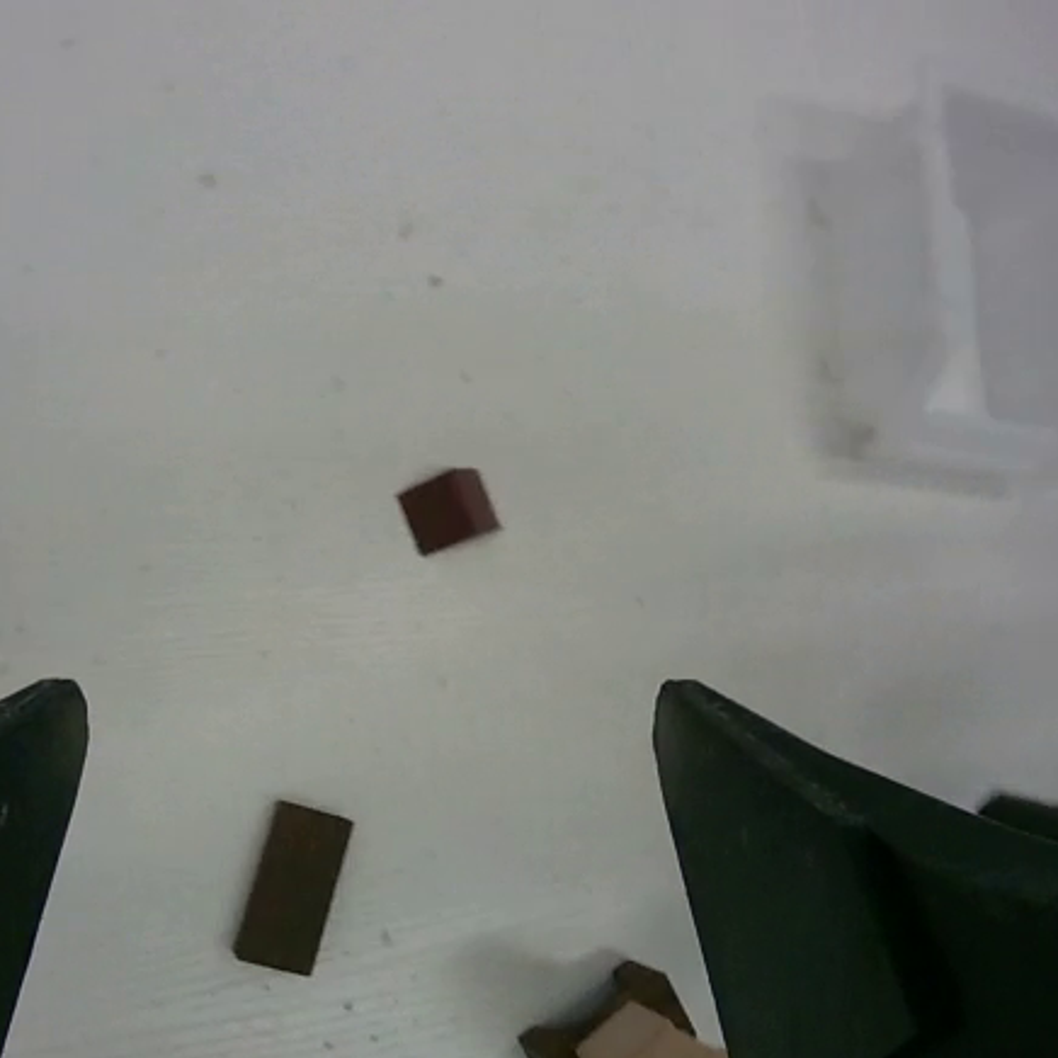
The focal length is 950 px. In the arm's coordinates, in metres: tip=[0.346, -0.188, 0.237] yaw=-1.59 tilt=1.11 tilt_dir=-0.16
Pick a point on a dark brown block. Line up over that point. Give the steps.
Dark brown block: pixel (297, 867)
Going straight down, the gripper lands at: (220, 796)
Offset right in the picture ≈ 0.029 m
Offset up in the picture ≈ -0.026 m
Picture right, in the arm's axes = (cos(yaw), sin(yaw)) = (cos(-1.59), sin(-1.59)) = (-0.019, -1.000)
Picture up, in the arm's axes = (-sin(yaw), cos(yaw)) = (1.000, -0.019)
Move = offset right · picture right + offset up · picture up = 0.029 · (-0.019, -1.000) + (-0.026) · (1.000, -0.019) = (-0.027, -0.029) m
Target = tip + move = (0.346, -0.188) + (-0.027, -0.029) = (0.319, -0.217) m
Distance to move = √((-0.027)² + (-0.029)²) = 0.040 m
Already lined up (within 0.02 m)? 0.040 ≥ 0.02, so no
